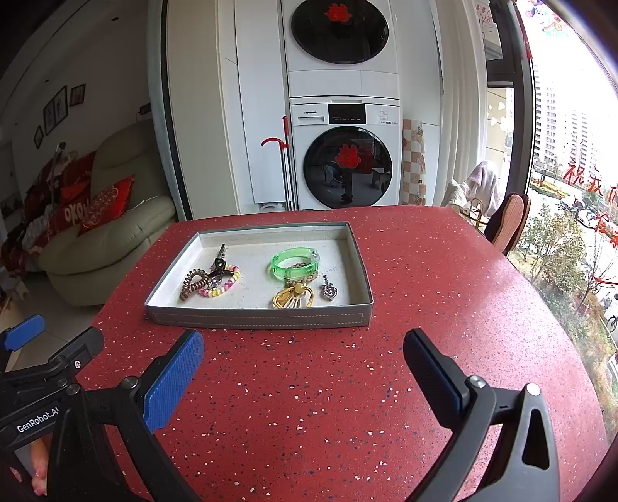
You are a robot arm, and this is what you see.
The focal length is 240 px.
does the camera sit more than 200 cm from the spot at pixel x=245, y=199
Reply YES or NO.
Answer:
NO.
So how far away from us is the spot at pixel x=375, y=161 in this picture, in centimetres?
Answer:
Maybe 118.8 cm.
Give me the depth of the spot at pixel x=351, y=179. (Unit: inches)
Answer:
The depth is 49.6 in.
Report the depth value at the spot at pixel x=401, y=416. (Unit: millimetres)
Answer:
Approximately 171 mm.
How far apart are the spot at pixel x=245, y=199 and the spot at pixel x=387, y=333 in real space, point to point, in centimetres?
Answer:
~112.1 cm
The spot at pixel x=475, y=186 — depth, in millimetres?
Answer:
Close to 701 mm.
